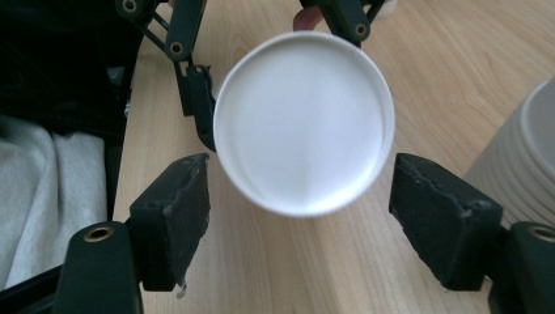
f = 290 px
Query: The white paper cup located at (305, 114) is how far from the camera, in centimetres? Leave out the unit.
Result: 12.2
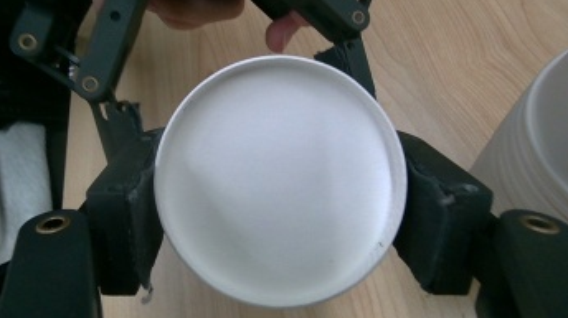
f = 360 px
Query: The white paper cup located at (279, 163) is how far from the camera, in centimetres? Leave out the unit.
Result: 7.9
